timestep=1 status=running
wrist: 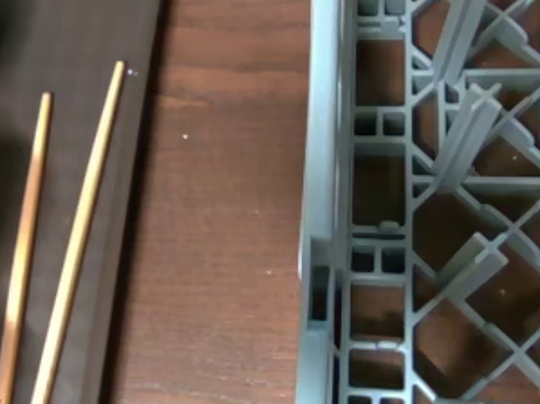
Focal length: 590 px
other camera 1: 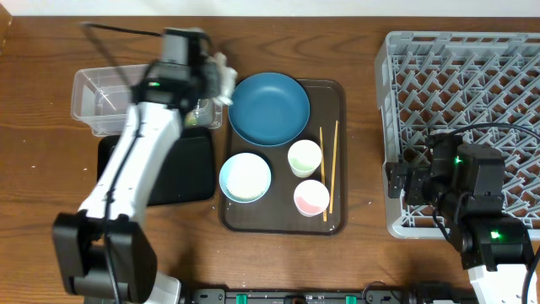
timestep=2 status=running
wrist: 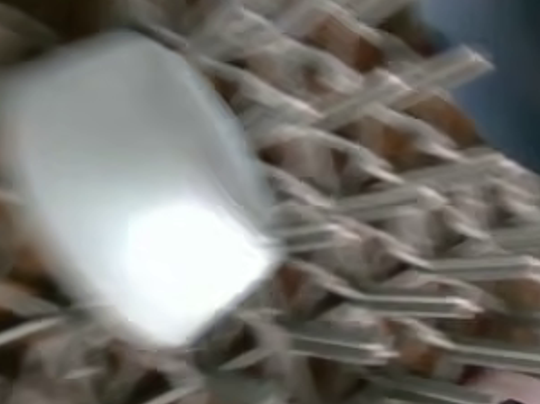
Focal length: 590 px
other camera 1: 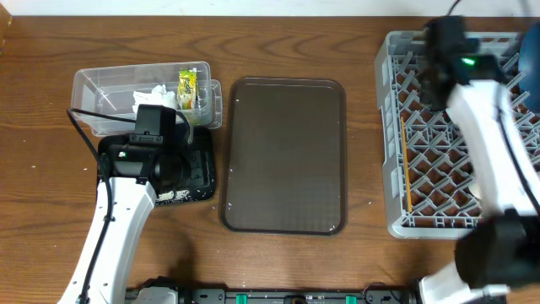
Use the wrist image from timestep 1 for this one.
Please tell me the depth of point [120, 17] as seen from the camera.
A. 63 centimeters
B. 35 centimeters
B.

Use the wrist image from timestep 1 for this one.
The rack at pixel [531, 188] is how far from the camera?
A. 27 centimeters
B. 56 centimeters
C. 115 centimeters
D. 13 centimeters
A.

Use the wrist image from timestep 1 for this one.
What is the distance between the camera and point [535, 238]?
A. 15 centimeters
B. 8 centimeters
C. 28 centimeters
C.

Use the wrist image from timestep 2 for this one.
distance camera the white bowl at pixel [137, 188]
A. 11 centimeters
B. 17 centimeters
B.

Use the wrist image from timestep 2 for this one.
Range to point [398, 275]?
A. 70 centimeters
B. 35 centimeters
B.

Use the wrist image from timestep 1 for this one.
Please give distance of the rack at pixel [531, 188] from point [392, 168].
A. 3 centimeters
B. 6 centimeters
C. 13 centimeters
B.

